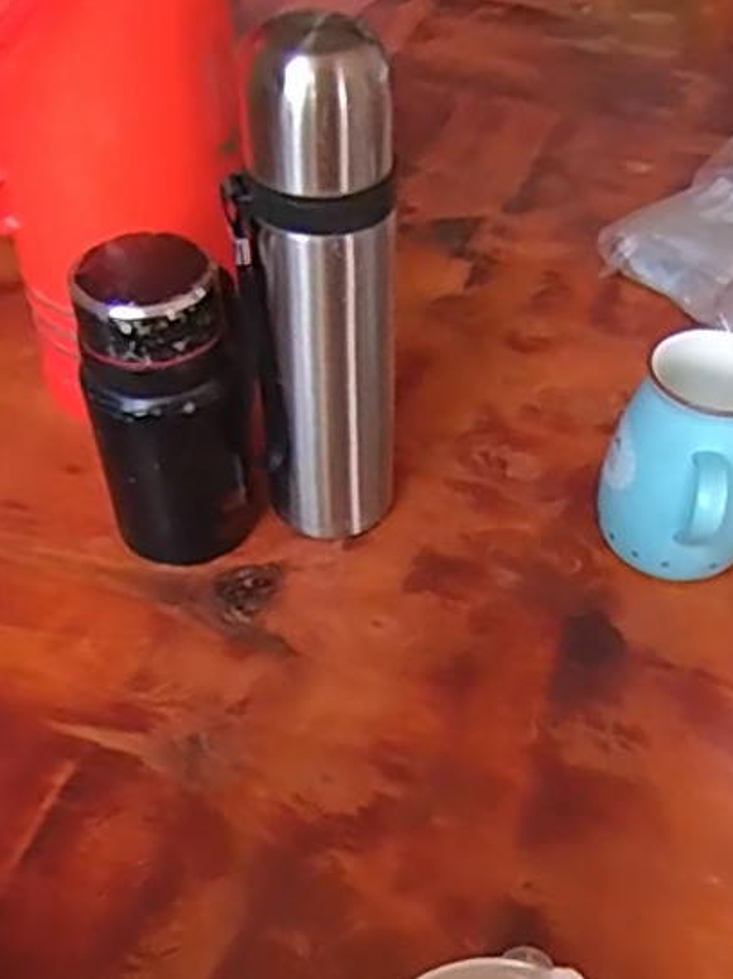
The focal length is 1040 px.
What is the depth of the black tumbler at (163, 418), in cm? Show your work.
Edge pixels: (140, 232), (191, 565)
Real size ≈ 16.3 cm
Apparent size = sqrt((191 - 140)^2 + (565 - 232)^2) = 337 px
Depth = focal length * real size / apparent size = 1040 * 16.3 / 337 = 50.3 cm
